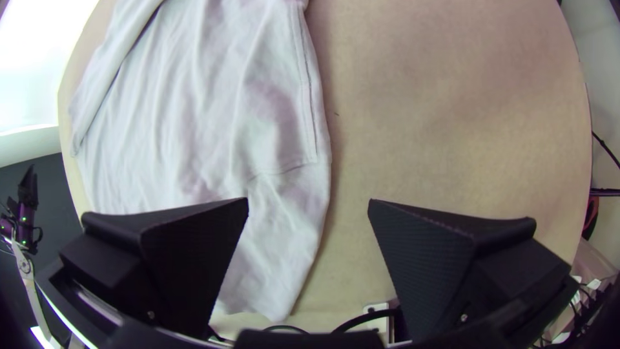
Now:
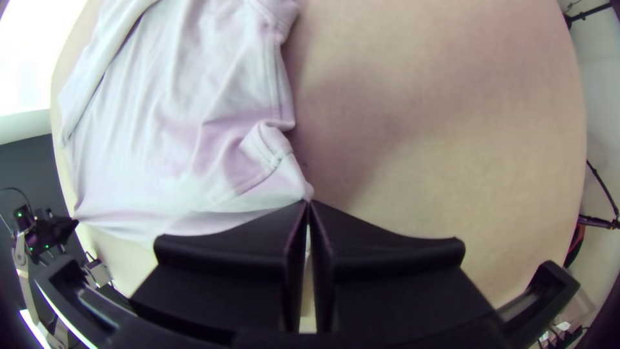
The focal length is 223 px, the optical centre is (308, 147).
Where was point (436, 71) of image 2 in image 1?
[440, 23]
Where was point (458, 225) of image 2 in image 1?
[486, 163]
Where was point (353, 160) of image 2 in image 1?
[381, 104]
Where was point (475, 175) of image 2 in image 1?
[491, 112]
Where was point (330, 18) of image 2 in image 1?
out of view
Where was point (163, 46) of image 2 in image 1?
[184, 30]
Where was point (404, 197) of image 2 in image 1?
[432, 136]
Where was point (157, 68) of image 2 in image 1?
[180, 49]
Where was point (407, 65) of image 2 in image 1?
[415, 20]
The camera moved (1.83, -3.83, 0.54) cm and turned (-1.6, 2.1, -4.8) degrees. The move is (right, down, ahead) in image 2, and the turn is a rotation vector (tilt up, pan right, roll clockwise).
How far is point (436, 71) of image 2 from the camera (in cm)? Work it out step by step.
Same point in image 1: (440, 23)
Lens distortion: too large to triangulate
Depth ≈ 12.0 cm
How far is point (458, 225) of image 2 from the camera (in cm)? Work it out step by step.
Same point in image 1: (486, 163)
Lens distortion: too large to triangulate
Depth ≈ 13.0 cm
